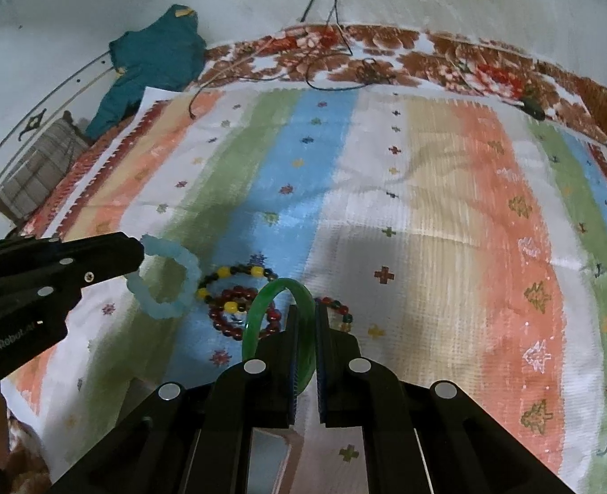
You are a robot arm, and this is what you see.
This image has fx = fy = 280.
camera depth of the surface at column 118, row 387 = 9 inches
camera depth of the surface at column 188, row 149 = 19 inches
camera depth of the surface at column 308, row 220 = 13 inches
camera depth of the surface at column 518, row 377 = 7 inches
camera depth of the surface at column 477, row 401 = 7 inches
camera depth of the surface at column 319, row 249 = 12 inches
